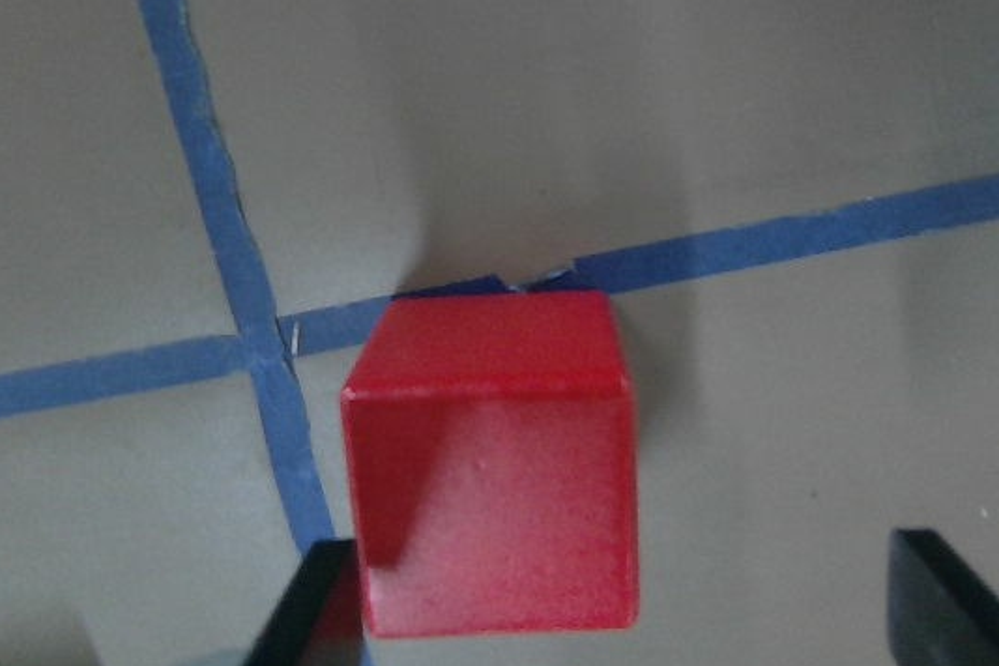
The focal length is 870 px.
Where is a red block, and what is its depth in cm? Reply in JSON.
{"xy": [496, 474], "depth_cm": 14.8}
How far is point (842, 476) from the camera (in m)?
0.20
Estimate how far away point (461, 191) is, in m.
0.19
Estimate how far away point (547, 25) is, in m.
0.18
